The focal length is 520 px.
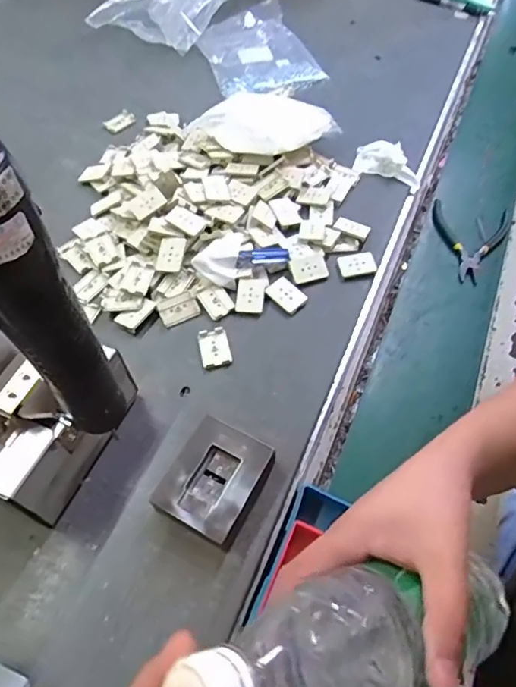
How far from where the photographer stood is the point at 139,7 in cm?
74.2

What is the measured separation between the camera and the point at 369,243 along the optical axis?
1.800ft

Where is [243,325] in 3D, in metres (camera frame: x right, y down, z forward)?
(-0.014, -0.018, 0.504)

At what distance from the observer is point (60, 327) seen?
0.841ft

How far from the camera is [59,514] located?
1.347ft

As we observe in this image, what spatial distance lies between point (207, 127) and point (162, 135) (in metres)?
0.063

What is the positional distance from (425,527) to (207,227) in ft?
1.223

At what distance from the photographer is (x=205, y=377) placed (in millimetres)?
479

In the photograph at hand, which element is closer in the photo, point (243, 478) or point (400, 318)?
point (243, 478)

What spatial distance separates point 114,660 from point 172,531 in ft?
0.282

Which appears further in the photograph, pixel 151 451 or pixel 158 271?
pixel 158 271

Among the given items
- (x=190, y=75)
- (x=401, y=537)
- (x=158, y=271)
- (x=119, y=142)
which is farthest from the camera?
(x=190, y=75)

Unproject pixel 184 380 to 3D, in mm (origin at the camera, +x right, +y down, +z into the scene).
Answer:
(-67, 32, 477)

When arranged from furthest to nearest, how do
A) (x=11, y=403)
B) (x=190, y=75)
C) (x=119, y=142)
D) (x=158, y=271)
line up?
(x=190, y=75) → (x=119, y=142) → (x=158, y=271) → (x=11, y=403)

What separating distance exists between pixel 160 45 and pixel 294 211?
0.375 meters

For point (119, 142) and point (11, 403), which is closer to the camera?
point (11, 403)

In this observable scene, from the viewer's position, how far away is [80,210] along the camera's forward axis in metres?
0.584

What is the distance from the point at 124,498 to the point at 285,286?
24.2 cm

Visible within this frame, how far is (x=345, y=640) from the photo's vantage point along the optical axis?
0.809ft

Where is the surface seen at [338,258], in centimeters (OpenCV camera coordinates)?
(8.5, -9.0, 53.8)

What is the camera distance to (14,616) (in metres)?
0.387

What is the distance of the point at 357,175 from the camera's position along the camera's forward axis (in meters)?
0.604

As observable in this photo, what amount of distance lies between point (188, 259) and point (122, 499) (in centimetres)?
23.9
